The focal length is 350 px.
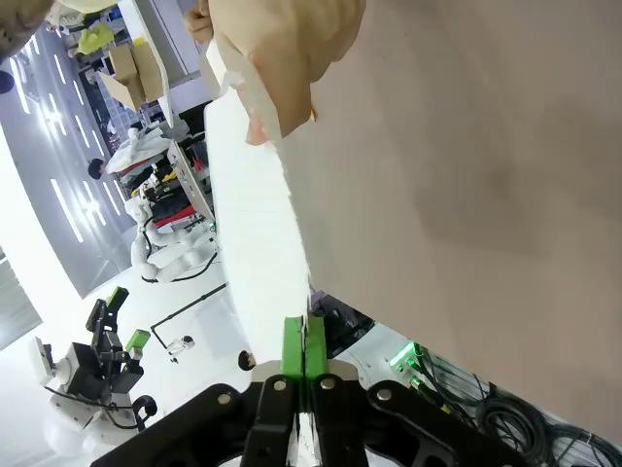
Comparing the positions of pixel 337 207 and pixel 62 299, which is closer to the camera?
pixel 337 207

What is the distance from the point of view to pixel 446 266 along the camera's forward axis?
34.3 centimetres

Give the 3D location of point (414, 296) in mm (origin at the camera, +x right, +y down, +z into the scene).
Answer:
(131, 67, 431)

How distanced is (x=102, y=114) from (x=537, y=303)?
19.733 ft

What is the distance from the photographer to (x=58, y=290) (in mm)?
3199

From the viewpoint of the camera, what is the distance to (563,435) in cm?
44.6

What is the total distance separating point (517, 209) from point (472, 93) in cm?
9.0

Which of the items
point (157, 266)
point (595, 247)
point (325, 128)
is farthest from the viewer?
point (157, 266)

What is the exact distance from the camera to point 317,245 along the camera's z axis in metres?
0.648

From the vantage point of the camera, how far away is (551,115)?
167mm

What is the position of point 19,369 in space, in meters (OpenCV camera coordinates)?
(-3.078, 1.333, 2.629)

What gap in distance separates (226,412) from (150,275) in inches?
98.99

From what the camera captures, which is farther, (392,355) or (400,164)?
(392,355)

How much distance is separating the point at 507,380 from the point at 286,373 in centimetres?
33.7

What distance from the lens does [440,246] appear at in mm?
335

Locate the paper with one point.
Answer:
(254, 233)

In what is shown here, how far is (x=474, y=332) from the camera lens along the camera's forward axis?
349 millimetres

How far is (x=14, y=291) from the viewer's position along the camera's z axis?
290.3 cm
